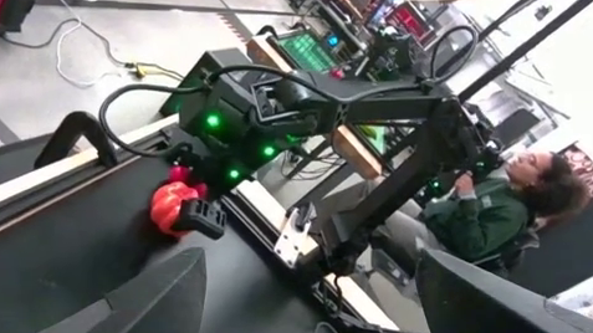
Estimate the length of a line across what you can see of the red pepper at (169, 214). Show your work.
Real size: about 7.7 cm
Opposite edges: (164, 233), (180, 182)
Apparent size = sqrt((180 - 164)^2 + (233 - 182)^2) = 53 px
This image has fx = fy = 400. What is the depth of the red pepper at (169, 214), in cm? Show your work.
Distance from the camera = focal length * real size / apparent size = 400 * 7.7 / 53 = 58.1 cm
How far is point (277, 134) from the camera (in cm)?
46.8
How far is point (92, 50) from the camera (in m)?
2.27
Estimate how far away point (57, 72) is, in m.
1.95
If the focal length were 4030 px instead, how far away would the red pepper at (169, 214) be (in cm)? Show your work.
Distance from the camera = focal length * real size / apparent size = 4030 * 7.7 / 53 = 585.5 cm
